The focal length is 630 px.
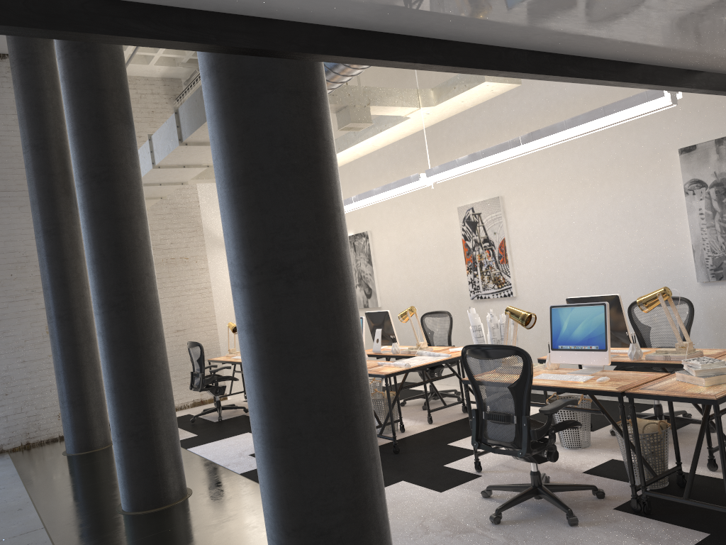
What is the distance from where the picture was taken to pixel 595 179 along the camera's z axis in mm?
6292

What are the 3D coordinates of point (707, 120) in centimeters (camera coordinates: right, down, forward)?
(292, -137, 533)

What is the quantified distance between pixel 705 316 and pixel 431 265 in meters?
3.71

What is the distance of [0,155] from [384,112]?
19.3 ft

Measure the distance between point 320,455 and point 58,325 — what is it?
6.25 m

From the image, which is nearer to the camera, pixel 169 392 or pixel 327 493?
pixel 327 493

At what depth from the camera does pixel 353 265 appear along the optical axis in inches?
398

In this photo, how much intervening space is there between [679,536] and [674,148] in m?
3.58

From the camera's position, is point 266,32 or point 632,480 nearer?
point 266,32

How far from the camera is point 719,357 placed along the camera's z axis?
4.26m

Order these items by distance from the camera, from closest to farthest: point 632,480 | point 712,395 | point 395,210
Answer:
1. point 712,395
2. point 632,480
3. point 395,210

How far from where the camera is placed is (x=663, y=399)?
346 cm

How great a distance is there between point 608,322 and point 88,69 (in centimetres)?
439

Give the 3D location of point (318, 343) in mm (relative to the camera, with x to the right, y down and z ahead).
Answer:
(-174, 239, 2474)

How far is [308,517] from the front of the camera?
2463 mm

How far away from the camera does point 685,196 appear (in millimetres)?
5516

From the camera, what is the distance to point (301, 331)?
8.07 feet

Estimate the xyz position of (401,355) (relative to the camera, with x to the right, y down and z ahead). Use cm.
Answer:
(42, 80, 681)

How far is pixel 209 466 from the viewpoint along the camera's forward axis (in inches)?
242

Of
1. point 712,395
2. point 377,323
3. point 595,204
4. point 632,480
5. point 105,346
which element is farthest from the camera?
point 377,323

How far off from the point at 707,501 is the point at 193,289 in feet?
25.9

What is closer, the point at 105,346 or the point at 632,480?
the point at 632,480

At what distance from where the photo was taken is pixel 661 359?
14.5 ft
